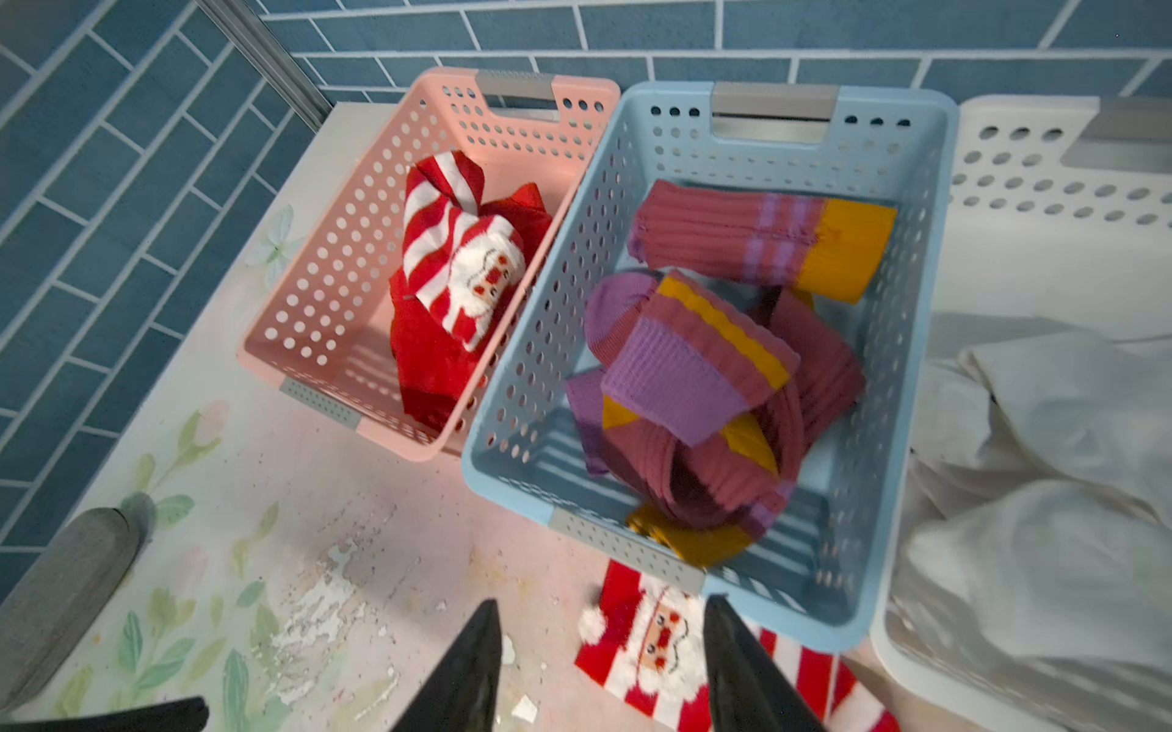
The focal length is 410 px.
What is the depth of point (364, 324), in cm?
39.6
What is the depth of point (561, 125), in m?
0.366
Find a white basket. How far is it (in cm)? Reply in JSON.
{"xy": [1056, 235], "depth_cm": 27.9}
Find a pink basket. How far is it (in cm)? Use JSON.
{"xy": [315, 346], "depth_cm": 36.1}
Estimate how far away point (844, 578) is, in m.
0.199
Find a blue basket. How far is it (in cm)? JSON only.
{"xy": [803, 583], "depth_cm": 24.9}
